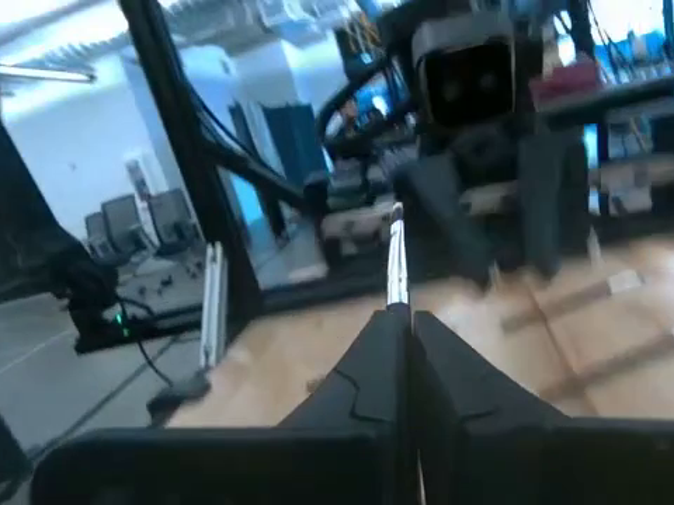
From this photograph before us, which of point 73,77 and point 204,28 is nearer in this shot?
point 73,77

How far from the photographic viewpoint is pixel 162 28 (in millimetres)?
512

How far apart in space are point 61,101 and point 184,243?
1.601 m

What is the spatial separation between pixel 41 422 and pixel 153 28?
8.661ft

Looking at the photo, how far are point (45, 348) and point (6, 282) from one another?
841 mm

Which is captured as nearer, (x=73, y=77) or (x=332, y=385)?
(x=332, y=385)

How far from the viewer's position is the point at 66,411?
2.520 m

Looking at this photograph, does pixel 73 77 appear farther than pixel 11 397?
Yes

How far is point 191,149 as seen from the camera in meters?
0.534

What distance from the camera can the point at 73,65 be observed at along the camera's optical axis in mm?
4006

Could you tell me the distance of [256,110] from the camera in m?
4.865

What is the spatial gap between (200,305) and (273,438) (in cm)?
63.7

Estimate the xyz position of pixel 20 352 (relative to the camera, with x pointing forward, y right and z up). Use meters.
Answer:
(3.525, -2.399, -0.763)

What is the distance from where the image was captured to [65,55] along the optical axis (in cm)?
397.7

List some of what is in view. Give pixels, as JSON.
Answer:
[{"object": "thin brush", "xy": [393, 260]}]

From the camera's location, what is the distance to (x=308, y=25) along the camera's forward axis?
4.777m

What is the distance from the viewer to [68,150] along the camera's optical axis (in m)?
4.140

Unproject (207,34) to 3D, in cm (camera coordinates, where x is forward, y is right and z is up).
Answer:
(460.7, -129.7, 218.7)
